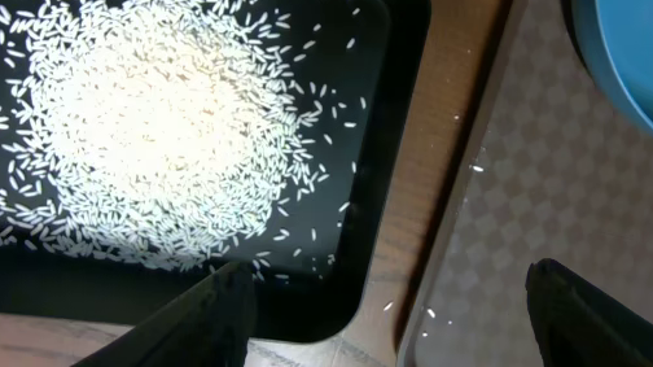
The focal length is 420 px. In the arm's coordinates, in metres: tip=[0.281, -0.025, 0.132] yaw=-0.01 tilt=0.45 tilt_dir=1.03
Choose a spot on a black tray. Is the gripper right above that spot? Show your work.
Black tray: pixel (31, 283)
Going straight down, the gripper lands at: (325, 176)
Offset right in the image ≈ -0.138 m
Offset up in the image ≈ -0.046 m
Image right, in the arm's axes = (cos(yaw), sin(yaw)) = (cos(-0.01), sin(-0.01)) = (1.000, -0.010)
Image up, in the arm's axes = (-sin(yaw), cos(yaw)) = (0.010, 1.000)
Move = offset right * image right + offset up * image up = -0.138 * (1.000, -0.010) + (-0.046) * (0.010, 1.000) = (-0.138, -0.045) m
Target = tip + move = (0.281, -0.025) + (-0.138, -0.045) = (0.143, -0.070) m
Distance to move = sqrt((-0.138)^2 + (-0.045)^2) = 0.145 m
Lined up (within 0.02 m)? 0.145 >= 0.02, so no
